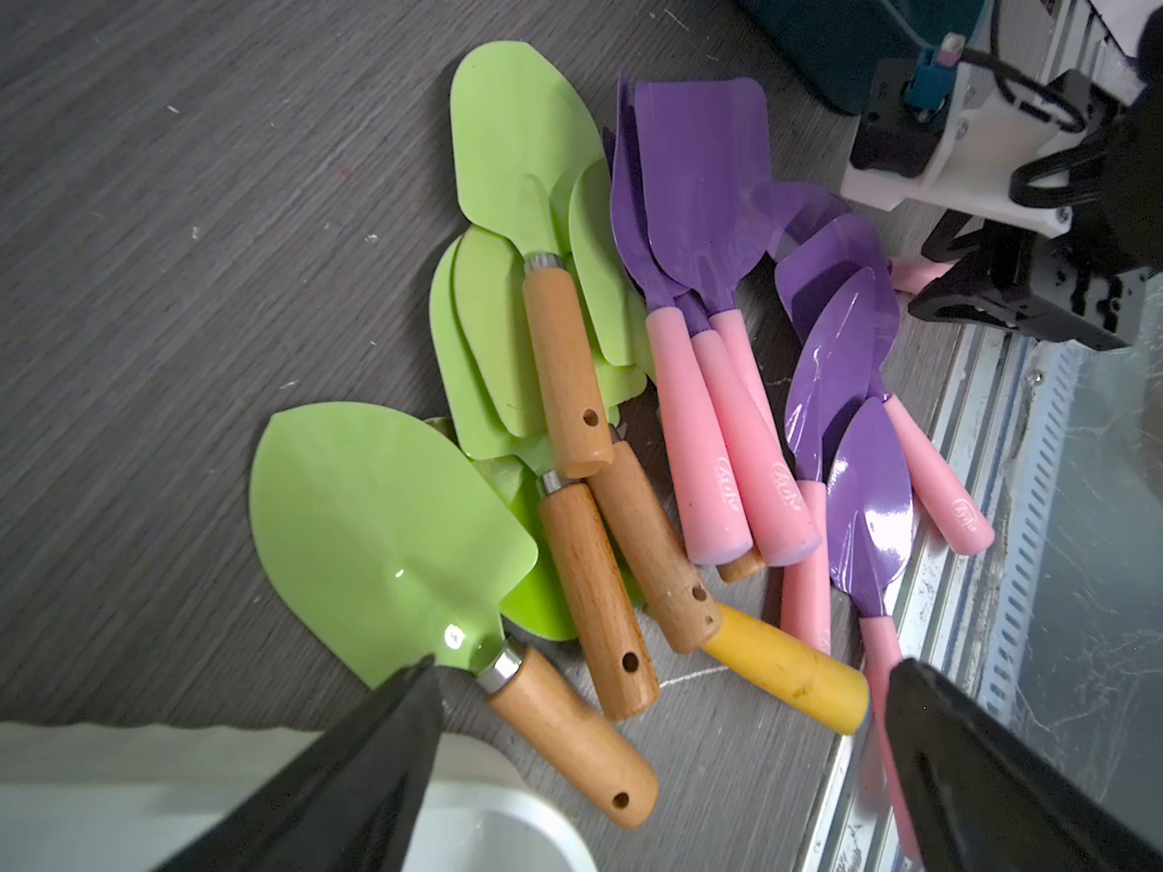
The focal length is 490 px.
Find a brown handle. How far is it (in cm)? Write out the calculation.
Location: (576, 416)
Edges: (547, 266), (587, 475)
Apparent span = √((587 − 547)² + (475 − 266)²) = 213 px
Physical span ≈ 8.0 cm
Depth = focal length × physical span / apparent span = 490 × 8.0 / 213 = 18.4 cm
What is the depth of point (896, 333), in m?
0.28
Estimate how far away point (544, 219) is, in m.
0.21
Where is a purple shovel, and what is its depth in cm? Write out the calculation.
Location: (702, 122)
Edges: (695, 82), (753, 536)
Apparent span = √((753 − 695)² + (536 − 82)²) = 458 px
Physical span ≈ 19.1 cm
Depth = focal length × physical span / apparent span = 490 × 19.1 / 458 = 20.4 cm
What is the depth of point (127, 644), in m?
0.15
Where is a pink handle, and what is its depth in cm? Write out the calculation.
Location: (969, 534)
Edges: (885, 408), (981, 552)
Apparent span = √((981 − 885)² + (552 − 408)²) = 173 px
Physical span ≈ 9.6 cm
Depth = focal length × physical span / apparent span = 490 × 9.6 / 173 = 27.2 cm
